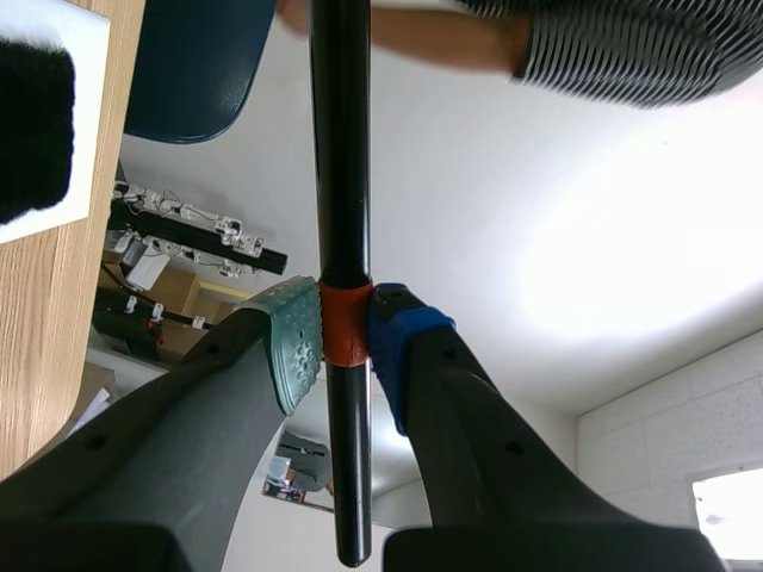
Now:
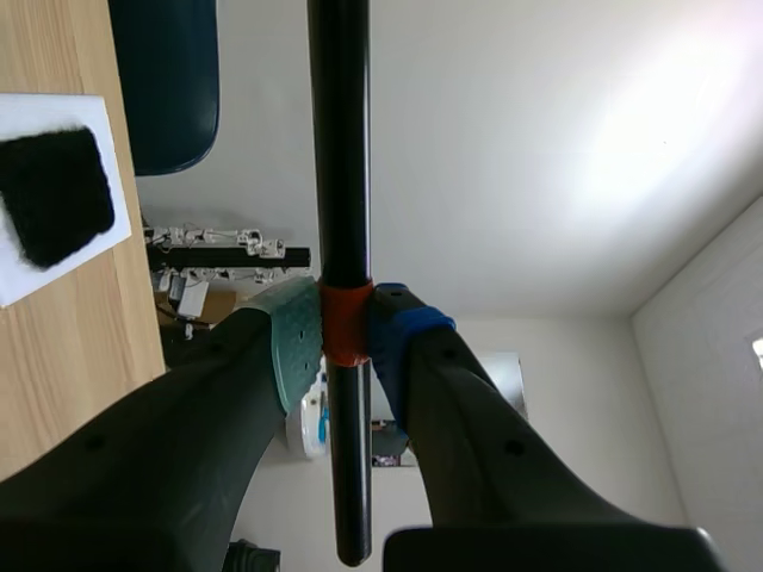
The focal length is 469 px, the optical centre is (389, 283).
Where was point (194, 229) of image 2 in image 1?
[173, 199]
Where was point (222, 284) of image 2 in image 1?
[183, 263]
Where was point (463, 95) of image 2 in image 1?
[492, 157]
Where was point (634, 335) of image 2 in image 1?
[577, 436]
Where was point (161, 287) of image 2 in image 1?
[117, 248]
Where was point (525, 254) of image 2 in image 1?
[499, 327]
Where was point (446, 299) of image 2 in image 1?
hidden
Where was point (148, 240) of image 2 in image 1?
[118, 196]
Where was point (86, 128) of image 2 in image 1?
[65, 53]
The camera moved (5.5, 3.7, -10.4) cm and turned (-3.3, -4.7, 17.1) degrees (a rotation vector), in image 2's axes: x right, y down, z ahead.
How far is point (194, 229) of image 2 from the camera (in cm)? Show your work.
Match in image 1: (173, 199)
Lens distortion: small
With the camera's turn undone = (173, 199) rotated by (3.3, 4.7, -17.1) degrees = (198, 235)
Shift in y = 235 - 229 = 6 px, too small to triangulate
Estimated depth ≈ 189.0 cm
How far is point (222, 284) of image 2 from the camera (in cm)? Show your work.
Match in image 1: (183, 263)
Lens distortion: small
With the camera's turn undone = (183, 263) rotated by (3.3, 4.7, -17.1) degrees = (226, 291)
Shift in y = 291 - 284 = 7 px, too small to triangulate
Estimated depth ≈ 229.0 cm
